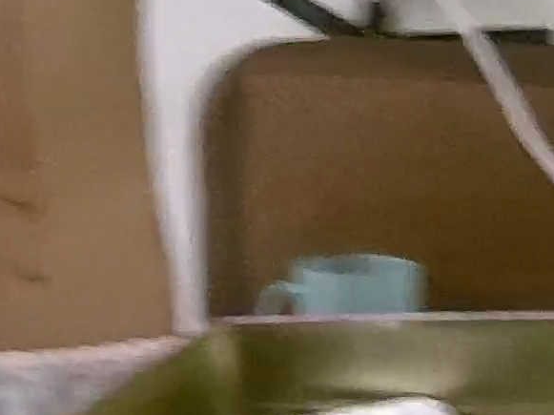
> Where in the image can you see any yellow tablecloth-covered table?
No yellow tablecloth-covered table in view, so I can't say.
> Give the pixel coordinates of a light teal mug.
column 359, row 285
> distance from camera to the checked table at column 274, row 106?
I can't spot any checked table.
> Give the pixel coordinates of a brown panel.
column 415, row 174
